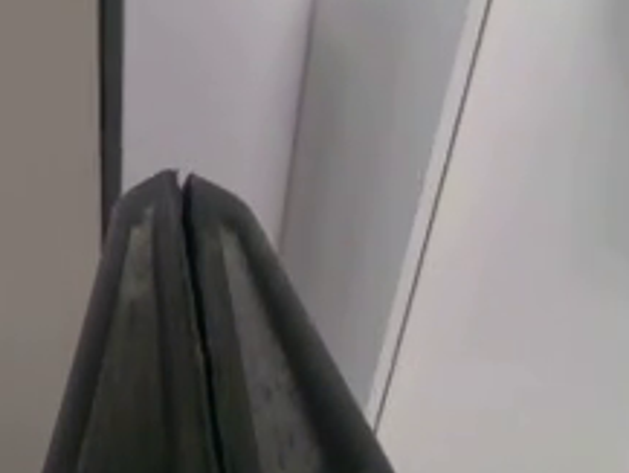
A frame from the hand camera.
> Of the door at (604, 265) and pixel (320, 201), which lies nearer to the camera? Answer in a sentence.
Of the door at (604, 265) and pixel (320, 201), the lower depth value goes to the door at (604, 265).
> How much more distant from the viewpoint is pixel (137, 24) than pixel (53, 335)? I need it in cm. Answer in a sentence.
In this image, pixel (137, 24) is behind pixel (53, 335) by roughly 19.4 cm.
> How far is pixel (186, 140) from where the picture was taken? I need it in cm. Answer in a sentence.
The camera depth at pixel (186, 140) is 86.3 cm.
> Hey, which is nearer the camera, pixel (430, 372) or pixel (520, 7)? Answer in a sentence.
Pixel (430, 372) and pixel (520, 7) differ in depth, and the closer of them is pixel (520, 7).
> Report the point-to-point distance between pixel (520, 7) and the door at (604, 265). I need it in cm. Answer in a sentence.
The 3D distance between pixel (520, 7) and the door at (604, 265) comes to 20.7 cm.
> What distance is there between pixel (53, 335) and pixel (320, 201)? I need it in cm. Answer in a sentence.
A string stretched from pixel (53, 335) to pixel (320, 201) would measure 28.1 cm.
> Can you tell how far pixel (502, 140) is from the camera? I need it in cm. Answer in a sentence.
In camera coordinates, pixel (502, 140) has a depth of 56.9 cm.
